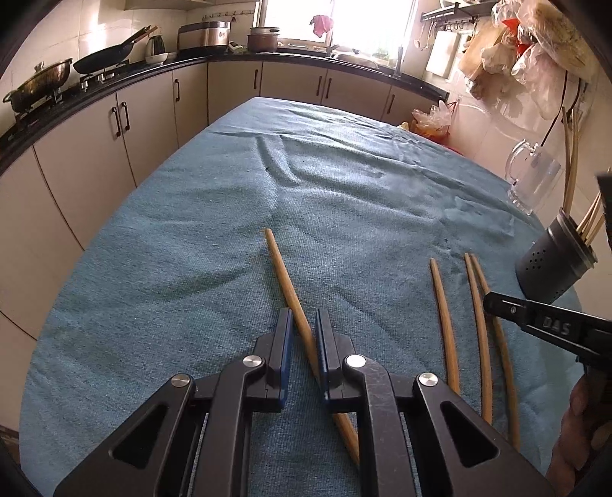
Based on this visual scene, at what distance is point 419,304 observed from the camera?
0.150 m

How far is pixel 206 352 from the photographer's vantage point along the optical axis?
0.108 meters

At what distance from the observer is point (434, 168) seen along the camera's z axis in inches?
12.58

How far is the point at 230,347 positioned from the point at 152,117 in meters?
1.138

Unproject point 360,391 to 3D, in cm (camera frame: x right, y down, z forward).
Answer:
(1.9, 4.6, 6.8)

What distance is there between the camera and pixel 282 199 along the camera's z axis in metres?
0.195

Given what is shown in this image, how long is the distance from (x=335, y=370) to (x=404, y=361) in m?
0.072

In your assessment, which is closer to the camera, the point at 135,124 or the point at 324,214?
the point at 324,214

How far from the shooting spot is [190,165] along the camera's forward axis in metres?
0.209

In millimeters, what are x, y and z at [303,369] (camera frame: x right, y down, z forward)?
(0, 59, 112)

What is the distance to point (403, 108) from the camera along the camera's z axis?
108.0 centimetres

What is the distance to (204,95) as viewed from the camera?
110.7cm

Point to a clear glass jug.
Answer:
[531,179]

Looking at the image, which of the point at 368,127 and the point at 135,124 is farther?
the point at 135,124

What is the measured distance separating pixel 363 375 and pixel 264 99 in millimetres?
499

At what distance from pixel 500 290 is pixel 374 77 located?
4.298 feet

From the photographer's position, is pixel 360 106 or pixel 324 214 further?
pixel 360 106

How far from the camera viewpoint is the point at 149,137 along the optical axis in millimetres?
803
